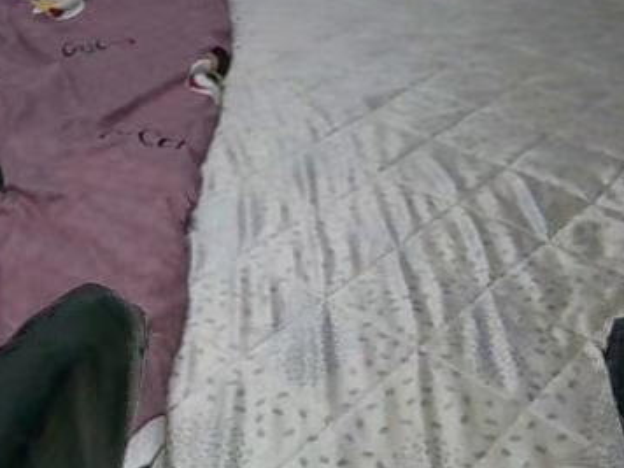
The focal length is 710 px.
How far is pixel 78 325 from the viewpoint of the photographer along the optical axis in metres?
0.081

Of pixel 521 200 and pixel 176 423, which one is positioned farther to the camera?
pixel 521 200

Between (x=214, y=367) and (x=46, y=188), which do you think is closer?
(x=214, y=367)

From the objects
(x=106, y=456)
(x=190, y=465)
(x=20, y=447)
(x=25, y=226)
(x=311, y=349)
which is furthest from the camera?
(x=25, y=226)

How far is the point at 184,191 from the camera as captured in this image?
0.707m

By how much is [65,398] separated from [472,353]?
1.675 ft

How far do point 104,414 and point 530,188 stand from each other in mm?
695

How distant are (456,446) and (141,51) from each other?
0.670 meters

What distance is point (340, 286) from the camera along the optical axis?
618mm

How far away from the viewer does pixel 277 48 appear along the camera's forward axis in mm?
1013

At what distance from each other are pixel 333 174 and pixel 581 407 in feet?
1.174

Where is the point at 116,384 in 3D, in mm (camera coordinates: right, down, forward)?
(-24, 19, 88)

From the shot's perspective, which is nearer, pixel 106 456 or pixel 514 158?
pixel 106 456

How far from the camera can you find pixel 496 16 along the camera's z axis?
1.098m

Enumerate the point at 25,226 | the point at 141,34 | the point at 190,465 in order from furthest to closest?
1. the point at 141,34
2. the point at 25,226
3. the point at 190,465

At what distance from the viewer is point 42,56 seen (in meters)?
0.928

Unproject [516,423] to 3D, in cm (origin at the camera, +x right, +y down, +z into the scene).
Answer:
(14.6, 13.5, 49.7)

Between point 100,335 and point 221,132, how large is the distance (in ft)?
2.501

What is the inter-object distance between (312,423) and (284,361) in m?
0.063

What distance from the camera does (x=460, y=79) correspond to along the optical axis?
92.7cm

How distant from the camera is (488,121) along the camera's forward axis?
843 mm

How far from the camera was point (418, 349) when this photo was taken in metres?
0.556

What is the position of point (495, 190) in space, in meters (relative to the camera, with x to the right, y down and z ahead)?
(0.188, -0.044, 0.730)
